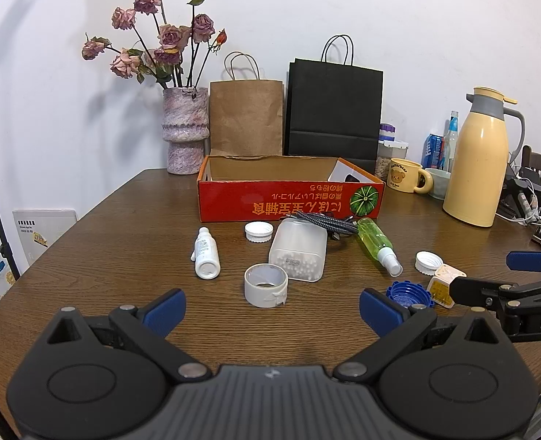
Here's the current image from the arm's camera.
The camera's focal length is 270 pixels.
Q1. The black bag at (333, 111) — depth, in centimetres? Just the number.
A1. 67.0

Q2. Okay, the yellow jug at (481, 162) versus the bear mug at (408, 175): which one's closer to the camera?
A2. yellow jug

Q3. Does the white plug adapter at (444, 285) sit beyond the 10 cm mark from the camera? Answer yes or no.
A3. Yes.

Q4. camera to the frosted plastic container at (299, 250) longer than camera to the surface at (141, 204)? Answer yes or no.
A4. No.

Q5. does the red cardboard box at (290, 203) sit closer to the lens than the green spray bottle at (379, 245) does
Answer yes or no.
A5. No.

Q6. Judging from the image, how far is the surface at (330, 156) from the white bottle at (206, 254), in centimetres? Just the number.
A6. 52.1

